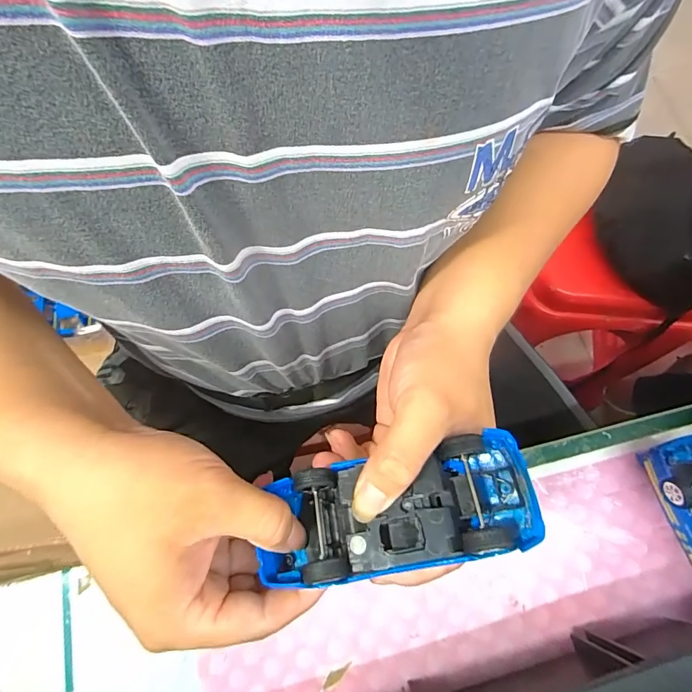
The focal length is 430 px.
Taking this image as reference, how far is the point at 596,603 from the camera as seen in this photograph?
0.320m

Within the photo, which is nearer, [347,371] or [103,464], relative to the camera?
[103,464]

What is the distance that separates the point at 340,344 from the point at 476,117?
17.2cm

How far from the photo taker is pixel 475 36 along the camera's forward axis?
0.538 feet

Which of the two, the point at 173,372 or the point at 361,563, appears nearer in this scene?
the point at 361,563

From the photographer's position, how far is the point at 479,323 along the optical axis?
24.1 centimetres

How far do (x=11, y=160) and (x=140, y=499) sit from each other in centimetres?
13.6

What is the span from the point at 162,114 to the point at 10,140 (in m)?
0.050

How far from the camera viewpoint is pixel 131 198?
174 mm

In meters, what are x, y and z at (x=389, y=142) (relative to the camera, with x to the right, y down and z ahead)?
(0.019, -0.087, 0.185)

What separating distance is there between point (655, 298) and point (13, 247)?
72.3 centimetres

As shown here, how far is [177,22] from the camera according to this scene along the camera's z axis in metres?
0.135

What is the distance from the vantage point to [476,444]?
199 mm

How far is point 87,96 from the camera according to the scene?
143 millimetres

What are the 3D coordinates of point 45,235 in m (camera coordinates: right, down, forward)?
(-0.124, -0.046, 0.178)

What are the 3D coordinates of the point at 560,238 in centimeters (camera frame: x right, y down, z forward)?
(15.3, -7.7, 30.8)

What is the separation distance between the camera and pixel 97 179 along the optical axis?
0.538 feet

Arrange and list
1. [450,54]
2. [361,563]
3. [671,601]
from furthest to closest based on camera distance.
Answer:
1. [671,601]
2. [361,563]
3. [450,54]

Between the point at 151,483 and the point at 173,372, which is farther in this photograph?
the point at 173,372

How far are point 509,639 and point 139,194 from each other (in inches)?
14.32

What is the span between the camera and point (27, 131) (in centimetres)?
14.5

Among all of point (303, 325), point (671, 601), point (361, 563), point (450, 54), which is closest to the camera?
point (450, 54)

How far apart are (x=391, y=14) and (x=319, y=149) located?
0.053 meters
